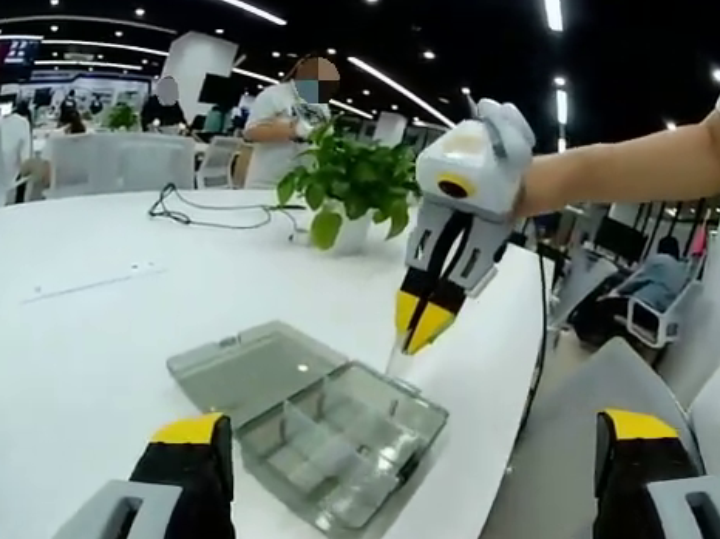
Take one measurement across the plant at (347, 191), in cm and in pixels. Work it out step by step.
True size: about 25.7 cm
Endpoints: (328, 248), (364, 142)
Size in pixels = sqrt((364 - 328)^2 + (248 - 142)^2) = 112 px
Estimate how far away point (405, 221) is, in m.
0.765
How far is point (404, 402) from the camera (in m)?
0.310
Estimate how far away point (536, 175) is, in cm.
26.6
